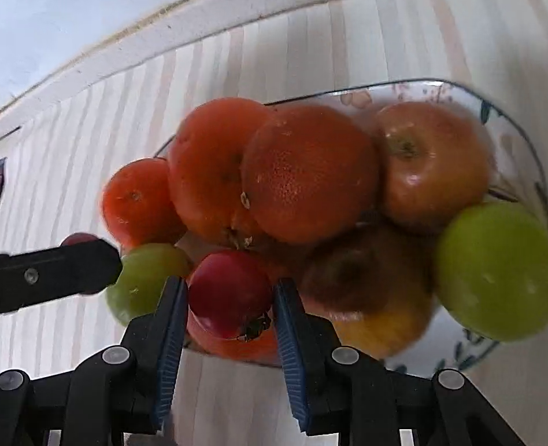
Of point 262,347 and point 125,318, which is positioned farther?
point 125,318

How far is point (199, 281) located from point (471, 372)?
15.1 centimetres

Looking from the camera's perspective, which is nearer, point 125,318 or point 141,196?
point 125,318

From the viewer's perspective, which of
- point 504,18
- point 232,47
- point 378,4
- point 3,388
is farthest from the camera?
point 232,47

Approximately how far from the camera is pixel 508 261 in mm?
107

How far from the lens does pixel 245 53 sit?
11.09 inches

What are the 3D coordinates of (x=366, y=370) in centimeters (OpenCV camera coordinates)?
(2.2, 3.5, 7.7)

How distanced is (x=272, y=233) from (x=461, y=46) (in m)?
0.19

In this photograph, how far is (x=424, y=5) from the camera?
21.5cm

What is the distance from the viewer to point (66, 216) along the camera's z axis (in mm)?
347

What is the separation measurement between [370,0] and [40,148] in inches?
17.91

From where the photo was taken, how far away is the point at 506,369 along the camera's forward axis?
0.493 ft

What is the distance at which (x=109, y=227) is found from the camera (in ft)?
0.72

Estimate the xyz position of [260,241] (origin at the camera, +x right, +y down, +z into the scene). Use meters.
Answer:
(-0.006, 0.009, 0.178)

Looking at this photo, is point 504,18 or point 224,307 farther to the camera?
point 504,18

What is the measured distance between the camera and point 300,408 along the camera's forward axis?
0.08m

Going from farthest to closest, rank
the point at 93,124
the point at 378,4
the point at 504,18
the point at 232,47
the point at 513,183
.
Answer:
the point at 93,124 → the point at 232,47 → the point at 378,4 → the point at 504,18 → the point at 513,183

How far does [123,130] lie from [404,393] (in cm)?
34.5

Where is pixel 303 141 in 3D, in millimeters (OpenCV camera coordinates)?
(11, -28, 124)

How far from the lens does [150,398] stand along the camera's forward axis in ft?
0.23

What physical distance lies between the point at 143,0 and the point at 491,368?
387mm

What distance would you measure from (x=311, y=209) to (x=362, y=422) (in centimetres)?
7.9

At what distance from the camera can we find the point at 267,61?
0.27 meters
